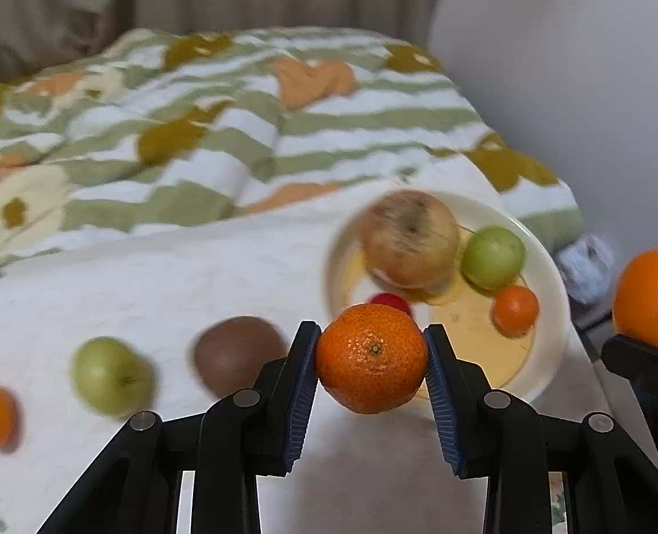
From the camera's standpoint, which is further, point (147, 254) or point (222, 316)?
point (147, 254)

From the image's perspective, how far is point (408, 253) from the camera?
0.739 ft

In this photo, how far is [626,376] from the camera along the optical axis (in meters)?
0.102

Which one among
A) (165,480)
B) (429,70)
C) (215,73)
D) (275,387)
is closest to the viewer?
(165,480)

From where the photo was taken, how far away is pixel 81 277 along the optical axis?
0.261 m

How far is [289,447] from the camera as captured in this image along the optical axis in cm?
7.2

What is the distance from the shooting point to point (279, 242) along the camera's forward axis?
29.6cm

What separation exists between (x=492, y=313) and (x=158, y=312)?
10.38 inches

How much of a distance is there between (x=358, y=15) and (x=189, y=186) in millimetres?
1117

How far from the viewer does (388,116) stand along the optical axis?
0.717 metres

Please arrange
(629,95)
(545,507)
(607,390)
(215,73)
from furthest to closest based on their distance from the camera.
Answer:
(215,73) → (629,95) → (607,390) → (545,507)

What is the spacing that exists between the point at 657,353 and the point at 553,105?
0.829 m

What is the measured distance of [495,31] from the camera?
76.8 centimetres

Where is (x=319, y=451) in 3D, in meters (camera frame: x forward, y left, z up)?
(0.208, 0.009, -0.120)

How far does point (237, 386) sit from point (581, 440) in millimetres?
184

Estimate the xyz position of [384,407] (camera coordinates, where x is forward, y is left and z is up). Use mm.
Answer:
(99, -16, -42)

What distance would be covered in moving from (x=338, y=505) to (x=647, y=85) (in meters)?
0.807

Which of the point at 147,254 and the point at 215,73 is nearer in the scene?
the point at 147,254

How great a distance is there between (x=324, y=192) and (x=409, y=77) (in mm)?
534

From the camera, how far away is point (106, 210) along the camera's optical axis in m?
0.527

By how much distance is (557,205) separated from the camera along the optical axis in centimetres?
47.6

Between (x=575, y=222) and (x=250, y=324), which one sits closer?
(x=250, y=324)

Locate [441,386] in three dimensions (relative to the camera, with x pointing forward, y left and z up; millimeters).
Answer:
(87, -29, -32)
